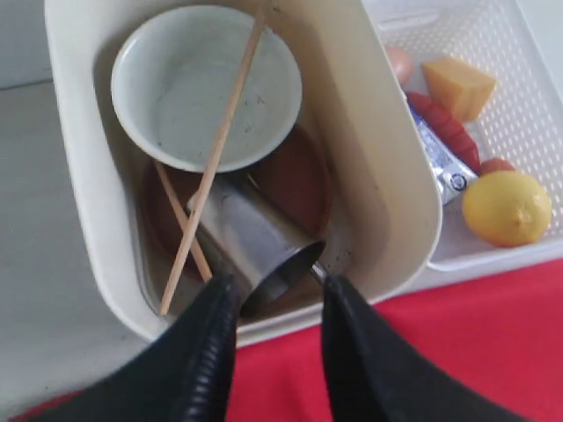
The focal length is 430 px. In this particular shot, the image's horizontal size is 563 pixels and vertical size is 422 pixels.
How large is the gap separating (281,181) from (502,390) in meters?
0.238

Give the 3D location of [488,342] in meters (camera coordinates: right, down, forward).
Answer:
(0.167, 0.121, 0.349)

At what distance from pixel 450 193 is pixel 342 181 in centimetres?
8.2

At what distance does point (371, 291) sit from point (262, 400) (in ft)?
0.484

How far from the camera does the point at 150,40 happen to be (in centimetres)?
30.6

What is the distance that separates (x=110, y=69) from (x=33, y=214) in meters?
0.131

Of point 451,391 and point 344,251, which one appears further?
point 344,251

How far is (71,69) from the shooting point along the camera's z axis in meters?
0.242

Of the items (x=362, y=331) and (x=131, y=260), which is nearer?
(x=362, y=331)

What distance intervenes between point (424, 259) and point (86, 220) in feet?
0.539

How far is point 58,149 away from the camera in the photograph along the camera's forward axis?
358 mm

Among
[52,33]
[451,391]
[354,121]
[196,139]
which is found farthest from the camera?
[196,139]

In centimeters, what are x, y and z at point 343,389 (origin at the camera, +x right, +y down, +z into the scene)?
(1.3, 4.2, 9.2)

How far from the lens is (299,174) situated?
0.350 meters

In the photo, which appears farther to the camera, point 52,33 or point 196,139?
point 196,139

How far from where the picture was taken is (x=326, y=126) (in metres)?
0.344

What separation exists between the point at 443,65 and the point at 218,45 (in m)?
0.211

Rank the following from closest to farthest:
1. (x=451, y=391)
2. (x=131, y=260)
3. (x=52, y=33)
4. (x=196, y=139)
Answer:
(x=451, y=391)
(x=52, y=33)
(x=131, y=260)
(x=196, y=139)

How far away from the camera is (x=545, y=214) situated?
300 mm

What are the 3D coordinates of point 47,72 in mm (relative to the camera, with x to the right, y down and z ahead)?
(-193, -99, 364)

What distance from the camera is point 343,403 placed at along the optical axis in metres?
0.092

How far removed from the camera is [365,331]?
87 millimetres

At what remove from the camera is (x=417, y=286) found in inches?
14.14
